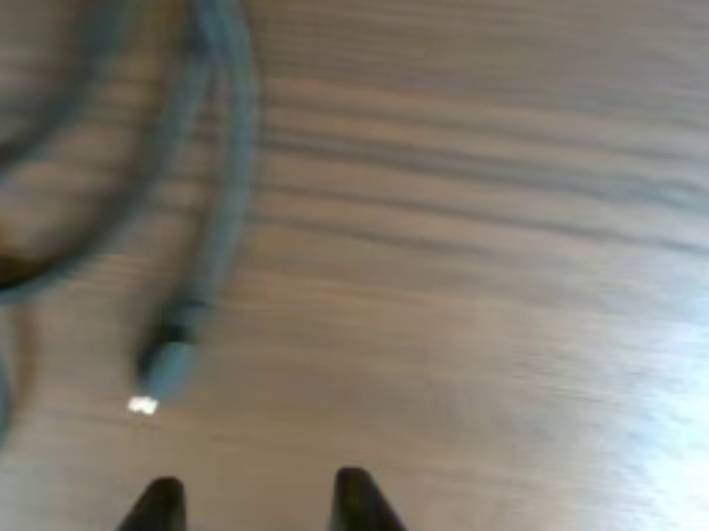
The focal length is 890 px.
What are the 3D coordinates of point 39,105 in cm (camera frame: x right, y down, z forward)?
(-7.2, -3.7, 19.6)

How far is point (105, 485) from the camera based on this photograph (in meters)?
0.256

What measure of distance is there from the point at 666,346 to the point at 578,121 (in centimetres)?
6.0

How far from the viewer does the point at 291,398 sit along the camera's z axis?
0.233m

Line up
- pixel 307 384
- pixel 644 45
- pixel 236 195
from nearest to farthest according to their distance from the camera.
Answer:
pixel 644 45 → pixel 236 195 → pixel 307 384

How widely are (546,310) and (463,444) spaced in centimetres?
4.5

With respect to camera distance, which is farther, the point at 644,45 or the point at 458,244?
the point at 458,244

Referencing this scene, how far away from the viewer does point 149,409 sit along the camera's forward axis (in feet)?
0.786

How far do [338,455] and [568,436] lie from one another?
5.9 centimetres

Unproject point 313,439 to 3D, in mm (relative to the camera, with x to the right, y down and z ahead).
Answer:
(-12, 46, 239)

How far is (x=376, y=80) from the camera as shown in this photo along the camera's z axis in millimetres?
187

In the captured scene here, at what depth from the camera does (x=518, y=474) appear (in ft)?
0.785

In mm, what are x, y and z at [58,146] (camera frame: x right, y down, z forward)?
(-69, -28, 201)

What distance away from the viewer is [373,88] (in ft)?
0.617

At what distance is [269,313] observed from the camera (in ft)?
0.720

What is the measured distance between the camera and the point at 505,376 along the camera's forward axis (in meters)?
0.223

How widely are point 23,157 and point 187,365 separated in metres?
0.067

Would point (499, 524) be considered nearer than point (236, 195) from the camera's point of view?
No

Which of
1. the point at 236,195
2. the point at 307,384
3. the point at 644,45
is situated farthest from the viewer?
the point at 307,384

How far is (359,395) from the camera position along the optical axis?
0.755 feet

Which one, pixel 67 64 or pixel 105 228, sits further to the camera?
pixel 105 228

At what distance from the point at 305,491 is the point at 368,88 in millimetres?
118

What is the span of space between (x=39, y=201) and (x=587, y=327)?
133 millimetres
